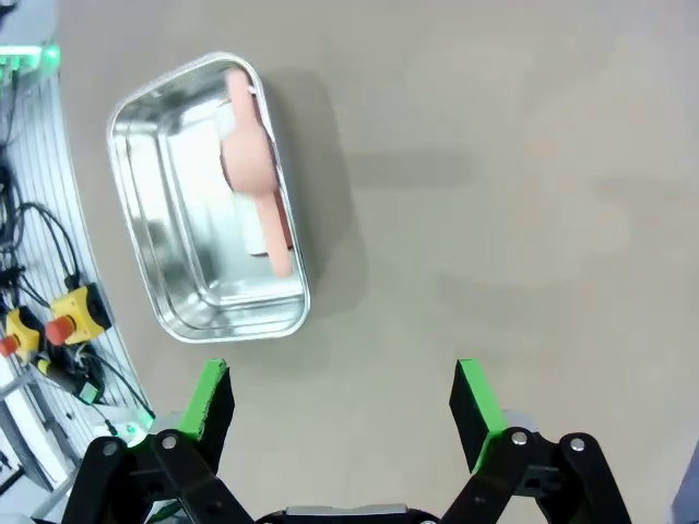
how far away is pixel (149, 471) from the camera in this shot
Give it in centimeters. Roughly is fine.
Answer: 8 cm
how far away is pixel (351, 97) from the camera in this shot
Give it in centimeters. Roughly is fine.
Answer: 26 cm
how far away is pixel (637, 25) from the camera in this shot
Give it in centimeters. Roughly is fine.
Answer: 19 cm
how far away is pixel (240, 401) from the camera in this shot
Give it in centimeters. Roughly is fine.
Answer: 35 cm
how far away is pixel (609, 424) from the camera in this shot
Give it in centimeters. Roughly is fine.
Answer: 29 cm
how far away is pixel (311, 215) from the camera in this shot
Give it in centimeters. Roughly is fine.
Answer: 29 cm
